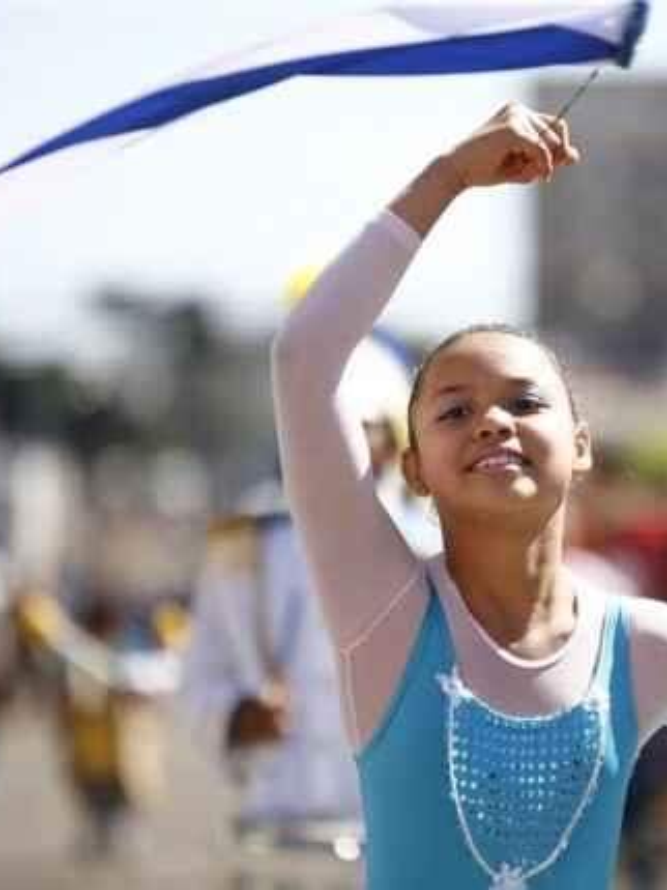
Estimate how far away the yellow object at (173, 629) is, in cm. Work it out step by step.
Endpoints: (171, 601), (171, 650)
True size ≈ 18.5 cm
Size in the image = 650 - 601 = 49 px
Focal length ≈ 3800 px
Distance = focal length * true size / size in the image = 3800 * 18.5 / 49 = 1434.7 cm
